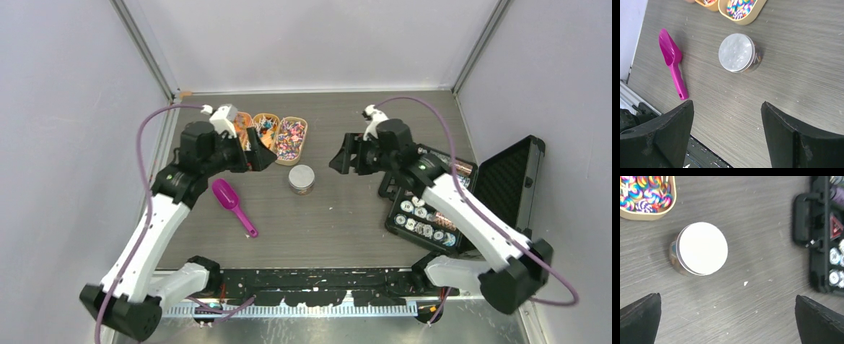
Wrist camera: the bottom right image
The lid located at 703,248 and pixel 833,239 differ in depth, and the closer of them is the lid located at 703,248.
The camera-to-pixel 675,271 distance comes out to 15.8 inches.
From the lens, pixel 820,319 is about 4.2 inches away.
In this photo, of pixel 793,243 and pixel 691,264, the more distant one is pixel 793,243.
